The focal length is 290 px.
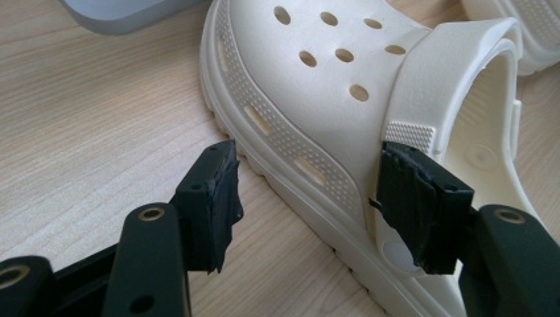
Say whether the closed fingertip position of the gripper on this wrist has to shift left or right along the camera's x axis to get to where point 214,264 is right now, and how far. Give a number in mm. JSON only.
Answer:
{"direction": "left", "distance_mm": 28}

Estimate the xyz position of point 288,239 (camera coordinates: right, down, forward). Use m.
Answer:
(0.006, 0.047, 0.163)

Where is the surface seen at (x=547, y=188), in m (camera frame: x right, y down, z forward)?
(0.223, 0.025, 0.235)

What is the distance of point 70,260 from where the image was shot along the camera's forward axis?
0.432ft

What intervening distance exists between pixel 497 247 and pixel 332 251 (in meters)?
0.117

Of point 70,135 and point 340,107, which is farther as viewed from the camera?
point 70,135

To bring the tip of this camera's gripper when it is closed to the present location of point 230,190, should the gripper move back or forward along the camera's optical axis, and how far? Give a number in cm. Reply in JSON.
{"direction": "back", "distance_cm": 2.1}

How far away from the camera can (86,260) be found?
0.213 feet

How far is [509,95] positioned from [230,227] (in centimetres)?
13.6

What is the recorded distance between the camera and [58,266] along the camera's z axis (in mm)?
130

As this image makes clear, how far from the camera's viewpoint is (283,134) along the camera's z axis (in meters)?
0.136

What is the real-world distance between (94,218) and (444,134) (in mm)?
155

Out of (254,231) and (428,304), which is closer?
(428,304)

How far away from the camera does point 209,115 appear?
171 millimetres

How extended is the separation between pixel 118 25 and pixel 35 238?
12.1 cm

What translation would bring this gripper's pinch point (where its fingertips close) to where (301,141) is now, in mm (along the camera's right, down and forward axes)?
(0, -14, 19)

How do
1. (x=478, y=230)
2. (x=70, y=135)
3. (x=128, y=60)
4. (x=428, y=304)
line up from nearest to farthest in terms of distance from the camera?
(x=478, y=230), (x=428, y=304), (x=70, y=135), (x=128, y=60)

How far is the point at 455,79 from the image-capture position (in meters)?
0.099

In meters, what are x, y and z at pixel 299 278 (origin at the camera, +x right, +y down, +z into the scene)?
(0.011, 0.067, 0.158)

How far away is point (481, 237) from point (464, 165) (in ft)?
0.384

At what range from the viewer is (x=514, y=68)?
12.2 cm

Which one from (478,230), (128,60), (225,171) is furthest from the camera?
(128,60)

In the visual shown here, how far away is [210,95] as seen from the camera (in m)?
0.160

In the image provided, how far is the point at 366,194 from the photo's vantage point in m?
0.104

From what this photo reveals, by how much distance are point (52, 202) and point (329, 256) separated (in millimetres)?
146

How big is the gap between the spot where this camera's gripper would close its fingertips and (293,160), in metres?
0.028
